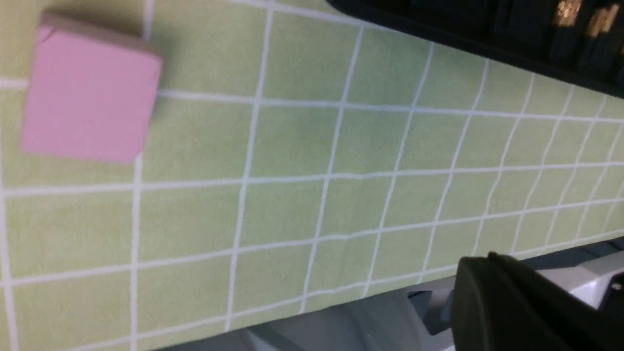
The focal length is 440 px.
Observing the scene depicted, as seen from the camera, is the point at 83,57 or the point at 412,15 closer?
the point at 83,57

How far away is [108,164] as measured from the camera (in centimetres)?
18.3

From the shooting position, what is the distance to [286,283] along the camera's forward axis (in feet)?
0.855

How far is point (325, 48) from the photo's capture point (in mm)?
211

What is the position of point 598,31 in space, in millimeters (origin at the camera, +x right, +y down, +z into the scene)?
(193, -102, 299)

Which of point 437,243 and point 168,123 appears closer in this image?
point 168,123

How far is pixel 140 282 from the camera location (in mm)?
213

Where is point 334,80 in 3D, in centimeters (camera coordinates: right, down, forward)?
(1.0, -5.0, 22.0)

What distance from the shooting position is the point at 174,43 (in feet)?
0.578

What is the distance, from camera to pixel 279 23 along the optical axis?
0.195 m

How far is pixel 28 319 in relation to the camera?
0.193 m

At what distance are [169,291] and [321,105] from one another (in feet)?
0.397

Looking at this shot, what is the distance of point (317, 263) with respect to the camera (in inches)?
10.48

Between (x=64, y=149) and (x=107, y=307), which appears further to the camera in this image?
(x=107, y=307)

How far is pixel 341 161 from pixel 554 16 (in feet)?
0.544

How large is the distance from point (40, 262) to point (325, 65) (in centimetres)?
15.3

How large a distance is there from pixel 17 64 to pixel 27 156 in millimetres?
35

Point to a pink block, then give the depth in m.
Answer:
(87,92), 0.147 m
